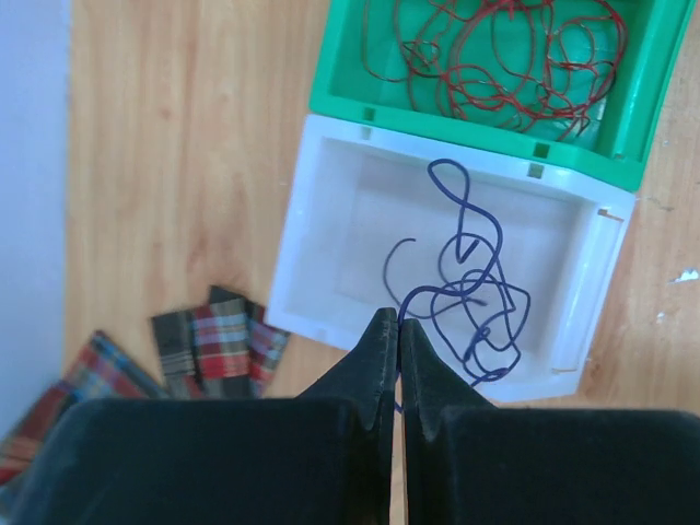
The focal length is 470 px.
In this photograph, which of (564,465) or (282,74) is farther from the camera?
(282,74)

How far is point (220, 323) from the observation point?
14.45 inches

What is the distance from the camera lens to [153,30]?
381 millimetres

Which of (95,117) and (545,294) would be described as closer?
(545,294)

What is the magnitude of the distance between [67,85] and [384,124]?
31.2cm

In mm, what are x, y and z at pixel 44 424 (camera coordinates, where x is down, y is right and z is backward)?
(137, -255, -422)

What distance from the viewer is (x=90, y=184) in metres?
0.41

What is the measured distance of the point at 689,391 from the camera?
10.53 inches

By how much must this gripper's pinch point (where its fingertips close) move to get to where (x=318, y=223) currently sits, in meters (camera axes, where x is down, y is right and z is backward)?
(-0.043, -0.034, -0.137)

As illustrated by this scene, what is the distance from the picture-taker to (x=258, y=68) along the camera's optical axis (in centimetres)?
35.3

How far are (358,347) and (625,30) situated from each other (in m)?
0.26

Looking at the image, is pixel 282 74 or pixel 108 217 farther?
pixel 108 217

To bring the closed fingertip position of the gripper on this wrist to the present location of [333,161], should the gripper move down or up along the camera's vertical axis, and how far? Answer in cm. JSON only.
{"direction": "up", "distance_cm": 7.9}

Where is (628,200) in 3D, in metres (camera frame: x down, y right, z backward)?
(-0.034, 0.151, -0.240)

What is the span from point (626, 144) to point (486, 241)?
0.10m

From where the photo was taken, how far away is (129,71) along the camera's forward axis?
0.39 m

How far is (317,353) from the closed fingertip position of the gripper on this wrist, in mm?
216

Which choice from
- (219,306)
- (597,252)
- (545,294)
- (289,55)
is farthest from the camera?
(219,306)

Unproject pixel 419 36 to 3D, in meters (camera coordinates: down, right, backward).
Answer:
(-0.147, 0.045, -0.304)

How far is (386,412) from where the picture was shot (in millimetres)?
76

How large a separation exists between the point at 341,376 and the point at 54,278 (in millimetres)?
416

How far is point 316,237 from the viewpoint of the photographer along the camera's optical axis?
28.6cm

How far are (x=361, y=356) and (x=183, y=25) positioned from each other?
356 mm

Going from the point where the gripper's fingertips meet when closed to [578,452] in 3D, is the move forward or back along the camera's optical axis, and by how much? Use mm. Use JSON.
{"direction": "back", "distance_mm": 117}

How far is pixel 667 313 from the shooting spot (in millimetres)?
269

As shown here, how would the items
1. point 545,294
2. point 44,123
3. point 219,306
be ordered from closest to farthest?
point 545,294
point 219,306
point 44,123

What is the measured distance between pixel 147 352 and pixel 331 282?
0.606 ft
